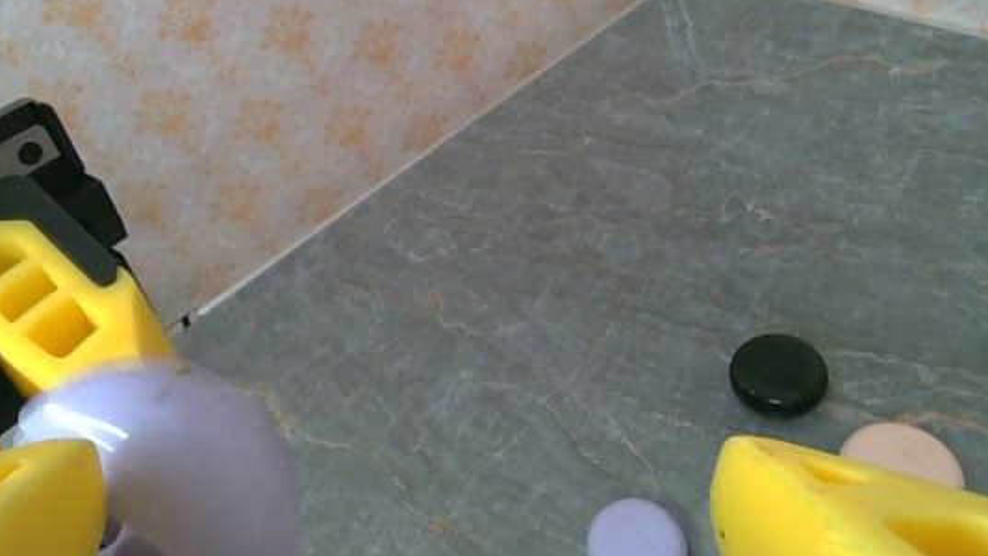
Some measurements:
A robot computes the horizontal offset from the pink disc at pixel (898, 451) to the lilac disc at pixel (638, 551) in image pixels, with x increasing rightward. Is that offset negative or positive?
negative
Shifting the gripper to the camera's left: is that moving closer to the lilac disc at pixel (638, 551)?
no
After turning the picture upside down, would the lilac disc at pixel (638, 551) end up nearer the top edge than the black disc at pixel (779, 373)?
yes
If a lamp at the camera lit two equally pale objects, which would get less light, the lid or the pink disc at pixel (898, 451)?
the pink disc
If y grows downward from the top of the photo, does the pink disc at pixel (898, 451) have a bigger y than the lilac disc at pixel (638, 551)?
no
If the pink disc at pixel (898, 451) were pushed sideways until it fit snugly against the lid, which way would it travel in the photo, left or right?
left
